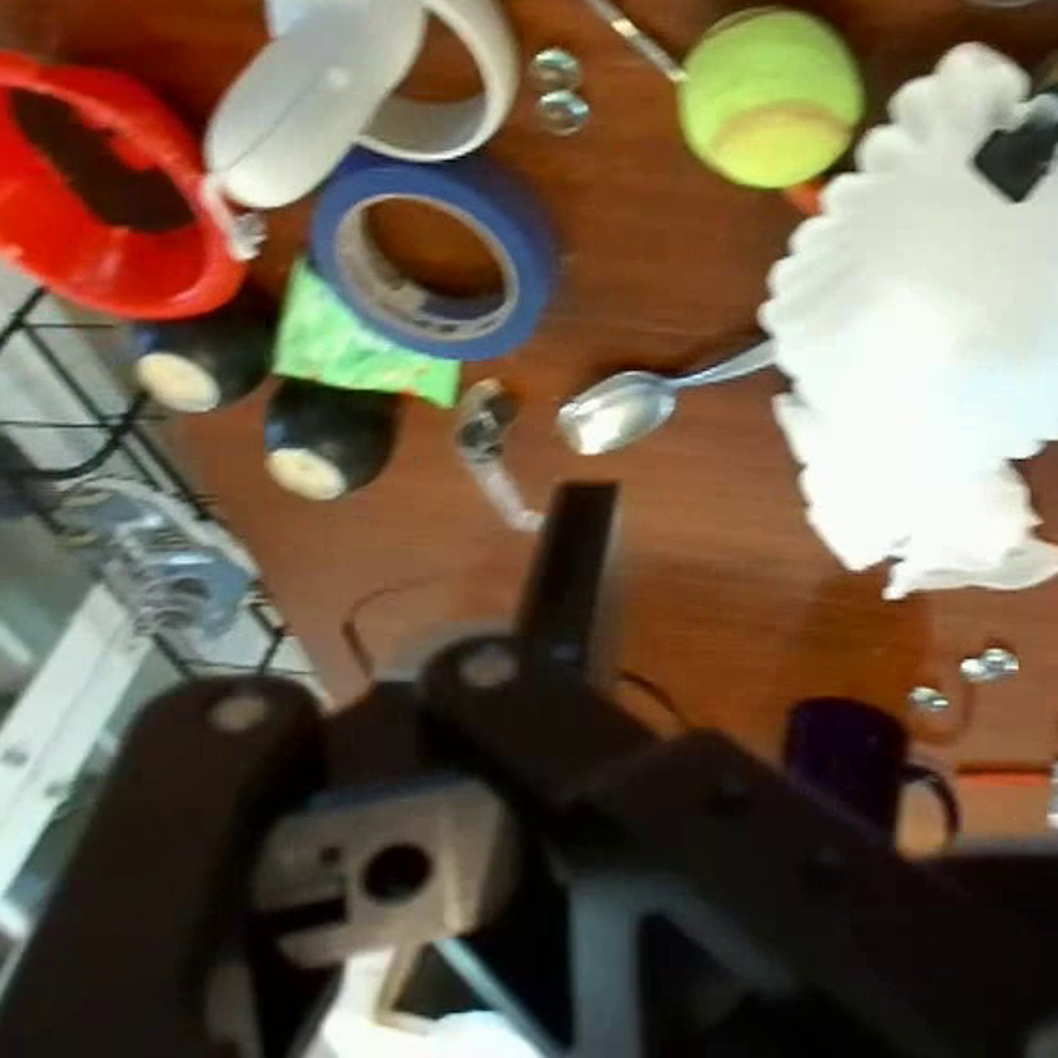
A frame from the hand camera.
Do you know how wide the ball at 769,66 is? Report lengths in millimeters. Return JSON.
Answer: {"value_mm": 64}
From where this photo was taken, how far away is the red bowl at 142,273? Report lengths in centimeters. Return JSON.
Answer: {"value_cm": 63.7}
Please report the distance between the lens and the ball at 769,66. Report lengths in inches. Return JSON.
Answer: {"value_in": 18.4}
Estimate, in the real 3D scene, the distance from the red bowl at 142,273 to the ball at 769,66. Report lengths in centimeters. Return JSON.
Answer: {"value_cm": 33.6}
